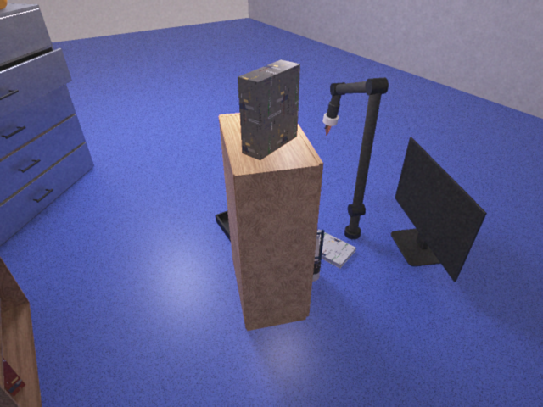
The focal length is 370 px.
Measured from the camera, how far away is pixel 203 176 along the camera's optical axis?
6.800 feet

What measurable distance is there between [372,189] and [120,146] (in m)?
1.595

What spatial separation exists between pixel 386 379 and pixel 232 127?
0.915 meters

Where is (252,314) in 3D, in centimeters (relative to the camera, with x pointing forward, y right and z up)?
(123.2, -6.4, -37.2)

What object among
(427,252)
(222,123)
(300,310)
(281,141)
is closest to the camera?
(281,141)

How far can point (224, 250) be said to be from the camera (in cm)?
160.2

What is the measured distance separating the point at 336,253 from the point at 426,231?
38.0 centimetres

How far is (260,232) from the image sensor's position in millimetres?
1021

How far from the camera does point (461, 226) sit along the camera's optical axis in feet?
4.198

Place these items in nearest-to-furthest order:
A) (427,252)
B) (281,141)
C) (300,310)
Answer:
(281,141), (300,310), (427,252)

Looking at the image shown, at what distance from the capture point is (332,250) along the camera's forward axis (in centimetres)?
156.8

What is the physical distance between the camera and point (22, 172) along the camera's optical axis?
5.392 ft

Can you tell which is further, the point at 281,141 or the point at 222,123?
the point at 222,123

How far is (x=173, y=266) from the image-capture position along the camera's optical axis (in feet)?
5.012

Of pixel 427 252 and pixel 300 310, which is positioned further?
pixel 427 252

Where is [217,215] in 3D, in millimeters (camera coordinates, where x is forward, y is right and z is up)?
(1728, -254, -58)

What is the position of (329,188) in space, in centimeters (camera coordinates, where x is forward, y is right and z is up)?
(197.4, 31.3, 8.0)

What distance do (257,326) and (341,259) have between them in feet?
1.515

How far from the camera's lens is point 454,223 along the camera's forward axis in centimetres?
132.1

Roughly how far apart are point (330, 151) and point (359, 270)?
3.260 ft

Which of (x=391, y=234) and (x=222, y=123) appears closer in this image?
(x=222, y=123)

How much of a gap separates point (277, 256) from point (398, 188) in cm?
88.9

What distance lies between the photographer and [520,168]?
2.129 meters
